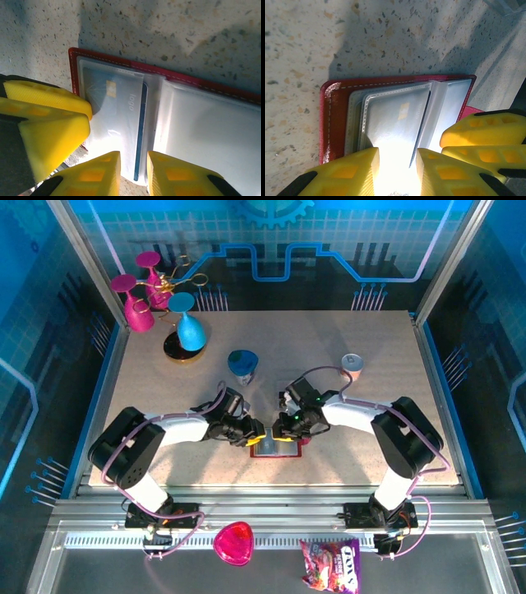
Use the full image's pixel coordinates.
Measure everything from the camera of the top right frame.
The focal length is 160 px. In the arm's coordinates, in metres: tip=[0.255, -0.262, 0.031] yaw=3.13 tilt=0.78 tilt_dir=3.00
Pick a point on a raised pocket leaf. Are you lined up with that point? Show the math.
Raised pocket leaf: pixel (436, 110)
Where the gripper would land if lowered straight down: (385, 146)
Offset right in the picture ≈ 0.051 m
Offset up in the picture ≈ 0.003 m
Picture right, in the arm's axes = (cos(yaw), sin(yaw)) = (cos(3.13), sin(3.13)) = (-1.000, 0.012)
Picture up, in the arm's axes = (-sin(yaw), cos(yaw)) = (-0.012, -1.000)
Move = offset right * picture right + offset up * picture up = 0.051 * (-1.000, 0.012) + 0.003 * (-0.012, -1.000) = (-0.051, -0.002) m
New position = tip + move = (0.255, -0.262) + (-0.051, -0.002) = (0.204, -0.264) m
Distance to move = sqrt((-0.051)^2 + (-0.002)^2) = 0.051 m
Lined up (within 0.02 m)? 0.051 >= 0.02, so no
